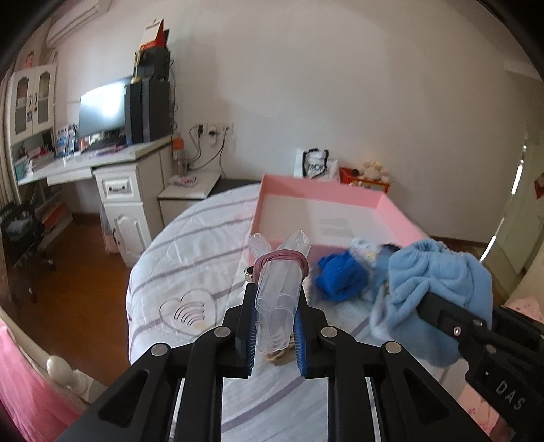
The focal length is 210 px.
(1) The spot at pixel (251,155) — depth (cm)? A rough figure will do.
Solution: 148
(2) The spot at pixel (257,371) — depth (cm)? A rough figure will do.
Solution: 19
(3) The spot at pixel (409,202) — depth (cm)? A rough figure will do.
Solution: 175
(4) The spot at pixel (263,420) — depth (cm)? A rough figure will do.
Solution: 14
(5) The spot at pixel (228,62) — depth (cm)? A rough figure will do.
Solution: 106
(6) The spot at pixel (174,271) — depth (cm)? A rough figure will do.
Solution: 28
